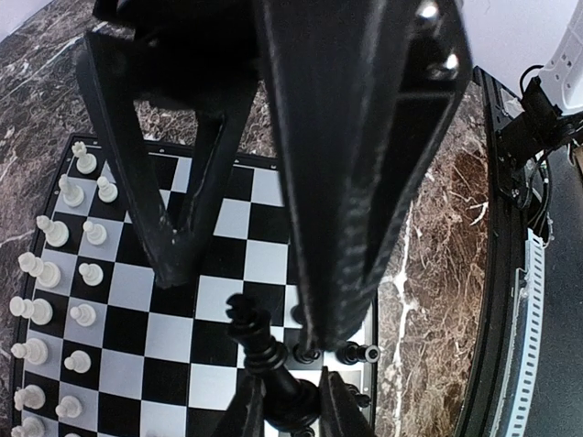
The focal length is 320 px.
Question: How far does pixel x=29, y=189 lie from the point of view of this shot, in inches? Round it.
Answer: Approximately 8 inches.

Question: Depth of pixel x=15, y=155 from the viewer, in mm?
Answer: Approximately 220 millimetres.

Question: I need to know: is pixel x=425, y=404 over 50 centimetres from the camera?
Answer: No.

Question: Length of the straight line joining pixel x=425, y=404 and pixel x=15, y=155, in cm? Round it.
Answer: Approximately 46 centimetres.

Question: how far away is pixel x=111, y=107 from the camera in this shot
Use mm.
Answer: Approximately 72 millimetres.

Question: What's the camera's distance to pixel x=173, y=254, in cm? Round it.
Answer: Approximately 9 centimetres.

